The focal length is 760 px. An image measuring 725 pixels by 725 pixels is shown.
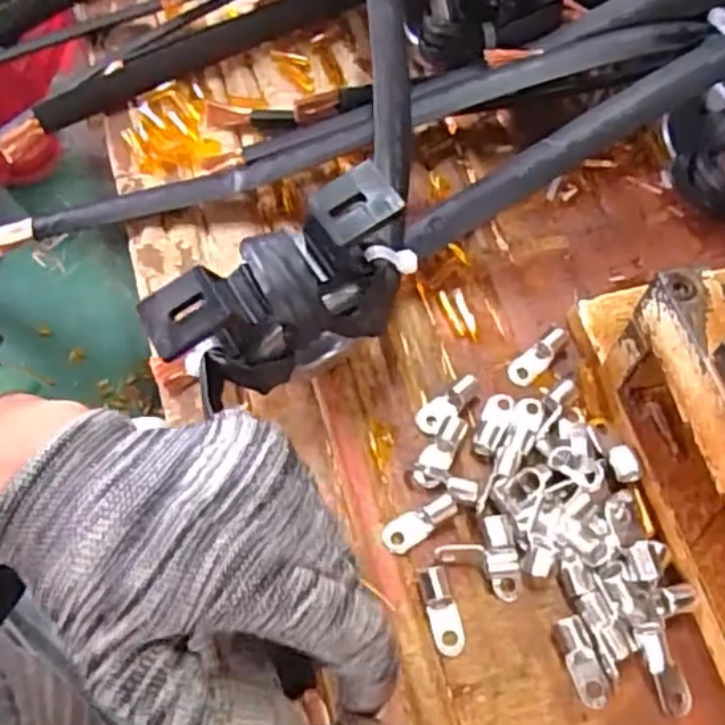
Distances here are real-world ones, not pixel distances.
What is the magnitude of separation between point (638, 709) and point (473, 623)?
0.219ft

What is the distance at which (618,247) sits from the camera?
0.381 metres

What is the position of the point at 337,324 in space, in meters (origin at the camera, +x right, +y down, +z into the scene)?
(-0.010, -0.015, 0.295)

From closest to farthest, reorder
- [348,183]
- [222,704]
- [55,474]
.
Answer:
1. [222,704]
2. [55,474]
3. [348,183]

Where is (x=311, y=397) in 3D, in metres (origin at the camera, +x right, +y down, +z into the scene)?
(-0.023, 0.016, 0.339)

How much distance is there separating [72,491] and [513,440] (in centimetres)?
17.7

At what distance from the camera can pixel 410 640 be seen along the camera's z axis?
0.291 meters

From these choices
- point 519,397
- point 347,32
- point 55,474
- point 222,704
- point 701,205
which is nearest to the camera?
point 222,704

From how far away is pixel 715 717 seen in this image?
28.0cm

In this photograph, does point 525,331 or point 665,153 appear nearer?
point 525,331

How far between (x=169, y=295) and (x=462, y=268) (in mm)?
158

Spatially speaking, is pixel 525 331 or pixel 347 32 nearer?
pixel 525 331

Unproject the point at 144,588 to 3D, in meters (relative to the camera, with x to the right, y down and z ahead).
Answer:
(-0.058, 0.060, 0.201)

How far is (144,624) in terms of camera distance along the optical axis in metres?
0.201

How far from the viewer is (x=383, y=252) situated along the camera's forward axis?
30.3 centimetres

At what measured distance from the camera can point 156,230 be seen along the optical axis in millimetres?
379

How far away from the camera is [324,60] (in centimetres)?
44.2

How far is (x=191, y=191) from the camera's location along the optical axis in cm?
37.7

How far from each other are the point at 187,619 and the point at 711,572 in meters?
0.200

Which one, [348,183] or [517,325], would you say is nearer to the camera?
[348,183]

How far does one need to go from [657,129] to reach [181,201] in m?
0.244

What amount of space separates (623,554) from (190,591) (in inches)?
6.94

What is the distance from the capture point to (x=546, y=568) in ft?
0.972
